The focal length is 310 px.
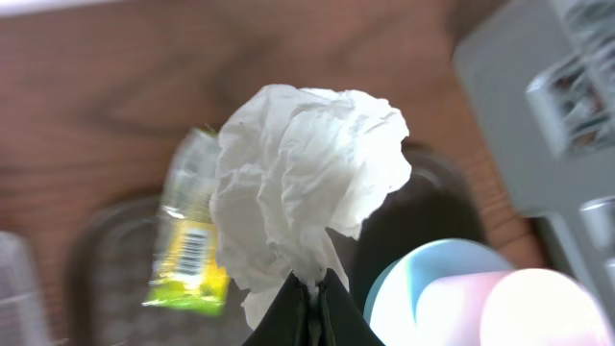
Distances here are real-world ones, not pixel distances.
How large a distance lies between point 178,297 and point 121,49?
200 millimetres

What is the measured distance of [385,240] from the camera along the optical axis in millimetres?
248

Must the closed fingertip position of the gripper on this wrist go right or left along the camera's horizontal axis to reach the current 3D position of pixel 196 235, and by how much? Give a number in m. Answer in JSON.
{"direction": "left", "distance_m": 0.072}

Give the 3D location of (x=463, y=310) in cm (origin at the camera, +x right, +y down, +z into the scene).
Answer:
(8.0, 7.2, 16.2)

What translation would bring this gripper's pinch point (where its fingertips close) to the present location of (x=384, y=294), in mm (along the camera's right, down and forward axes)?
(47, 41, 97)

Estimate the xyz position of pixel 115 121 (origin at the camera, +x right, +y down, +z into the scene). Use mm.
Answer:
(-149, -40, 238)

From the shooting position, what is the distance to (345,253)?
0.240 meters

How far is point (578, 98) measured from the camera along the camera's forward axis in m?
0.206

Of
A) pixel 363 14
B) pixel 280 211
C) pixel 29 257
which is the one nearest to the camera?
pixel 280 211

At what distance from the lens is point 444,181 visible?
265 mm

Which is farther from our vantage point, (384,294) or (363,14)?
(363,14)

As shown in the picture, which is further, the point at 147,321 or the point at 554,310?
the point at 147,321

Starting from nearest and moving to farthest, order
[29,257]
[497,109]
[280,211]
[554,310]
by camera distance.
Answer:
[280,211] → [554,310] → [29,257] → [497,109]

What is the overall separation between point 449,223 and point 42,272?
297 mm

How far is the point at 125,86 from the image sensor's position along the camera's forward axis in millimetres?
245

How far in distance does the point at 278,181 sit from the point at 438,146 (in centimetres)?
22.3

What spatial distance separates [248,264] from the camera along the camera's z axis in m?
0.093

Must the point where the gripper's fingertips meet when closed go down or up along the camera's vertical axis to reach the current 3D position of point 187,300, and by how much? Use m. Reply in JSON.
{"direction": "down", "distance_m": 0.044}

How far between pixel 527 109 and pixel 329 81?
15.8 centimetres

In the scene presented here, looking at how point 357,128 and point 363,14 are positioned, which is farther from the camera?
point 363,14

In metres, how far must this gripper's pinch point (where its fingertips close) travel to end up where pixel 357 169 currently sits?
0.039

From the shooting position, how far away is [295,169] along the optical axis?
0.090 metres

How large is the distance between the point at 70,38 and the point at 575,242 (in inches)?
16.45

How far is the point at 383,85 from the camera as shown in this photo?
279 millimetres

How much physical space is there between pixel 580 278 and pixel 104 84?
0.391 m

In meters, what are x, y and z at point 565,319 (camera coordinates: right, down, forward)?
(0.134, 0.076, 0.161)

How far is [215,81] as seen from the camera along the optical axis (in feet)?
0.843
